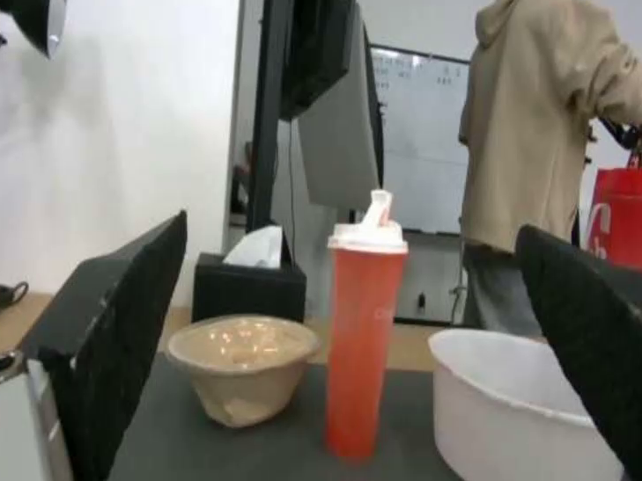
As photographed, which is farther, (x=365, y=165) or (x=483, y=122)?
(x=365, y=165)

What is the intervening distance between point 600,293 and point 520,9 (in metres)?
1.496

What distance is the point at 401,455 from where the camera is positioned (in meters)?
0.480

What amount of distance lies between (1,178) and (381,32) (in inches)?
98.80

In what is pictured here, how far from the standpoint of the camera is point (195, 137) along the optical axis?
0.870 m

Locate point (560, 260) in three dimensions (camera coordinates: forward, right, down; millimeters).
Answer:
(100, 56, 4)

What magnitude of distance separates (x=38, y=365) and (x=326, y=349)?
692 millimetres

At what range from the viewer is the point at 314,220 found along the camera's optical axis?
126.14 inches

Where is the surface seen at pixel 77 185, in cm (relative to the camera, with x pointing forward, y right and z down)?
(83.8, -48.3, -8.2)

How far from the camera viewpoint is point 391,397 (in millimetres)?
609

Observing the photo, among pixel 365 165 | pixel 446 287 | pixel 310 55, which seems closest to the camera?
pixel 310 55

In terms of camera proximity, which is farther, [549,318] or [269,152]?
[269,152]

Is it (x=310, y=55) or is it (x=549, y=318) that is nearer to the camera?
(x=549, y=318)

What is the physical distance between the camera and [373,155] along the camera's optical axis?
188.9cm

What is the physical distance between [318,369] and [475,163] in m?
1.066

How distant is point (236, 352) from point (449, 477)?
11.09 inches

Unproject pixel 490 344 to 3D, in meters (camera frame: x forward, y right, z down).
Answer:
(0.583, 0.230, 0.106)

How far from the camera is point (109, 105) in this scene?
837 millimetres

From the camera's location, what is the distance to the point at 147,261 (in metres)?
0.102

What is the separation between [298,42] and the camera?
99.4cm

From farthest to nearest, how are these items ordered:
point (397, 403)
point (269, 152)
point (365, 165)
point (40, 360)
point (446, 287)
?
point (446, 287) → point (365, 165) → point (269, 152) → point (397, 403) → point (40, 360)

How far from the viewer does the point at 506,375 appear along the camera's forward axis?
575 mm

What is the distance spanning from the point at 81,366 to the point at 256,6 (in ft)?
9.894
